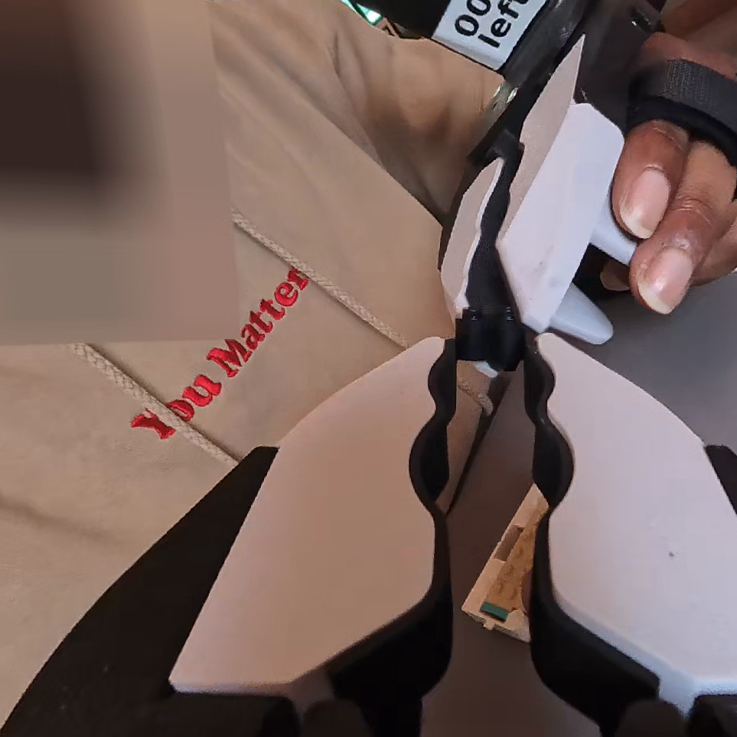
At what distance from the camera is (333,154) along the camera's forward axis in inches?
15.89

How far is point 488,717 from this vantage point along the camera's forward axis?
220mm

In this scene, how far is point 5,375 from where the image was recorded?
0.297 metres

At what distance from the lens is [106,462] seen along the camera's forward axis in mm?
295

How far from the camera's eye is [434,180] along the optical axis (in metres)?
0.464
